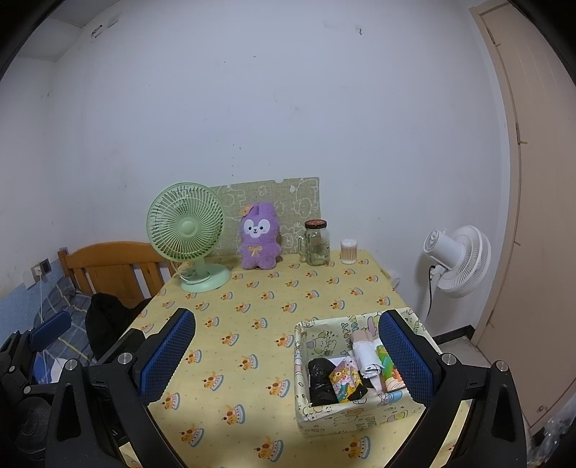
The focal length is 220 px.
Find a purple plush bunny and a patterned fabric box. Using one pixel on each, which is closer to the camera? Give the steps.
Purple plush bunny: pixel (259, 237), depth ≈ 71.4 cm
Patterned fabric box: pixel (324, 417), depth ≈ 18.5 cm
Comparison: 18.5 < 71.4
Closer: patterned fabric box
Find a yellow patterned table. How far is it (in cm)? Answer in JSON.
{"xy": [251, 324], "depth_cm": 47.8}
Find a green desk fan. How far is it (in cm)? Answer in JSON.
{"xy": [187, 230], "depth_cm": 51.5}
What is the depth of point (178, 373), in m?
0.336
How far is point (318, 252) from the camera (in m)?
0.717
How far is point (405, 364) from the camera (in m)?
0.076
